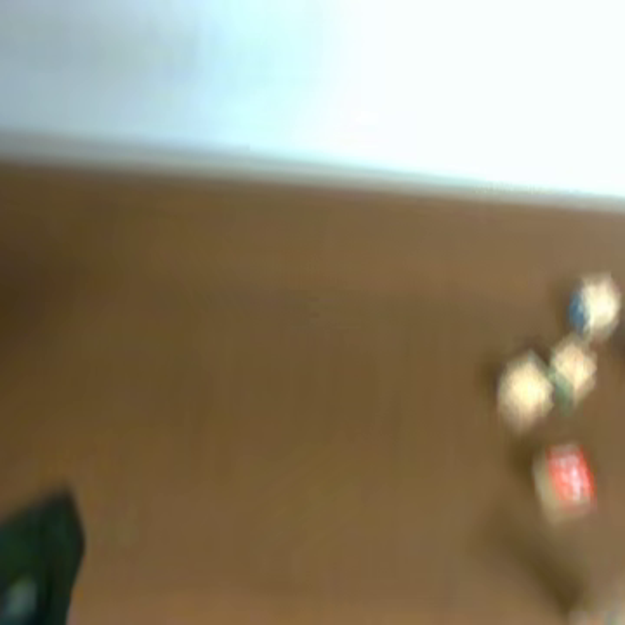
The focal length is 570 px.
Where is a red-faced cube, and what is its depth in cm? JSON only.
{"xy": [563, 476], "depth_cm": 41.6}
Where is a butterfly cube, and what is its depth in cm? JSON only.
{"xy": [594, 304], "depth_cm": 50.4}
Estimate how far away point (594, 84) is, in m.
0.518
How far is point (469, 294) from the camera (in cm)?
53.5
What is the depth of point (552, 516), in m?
0.429
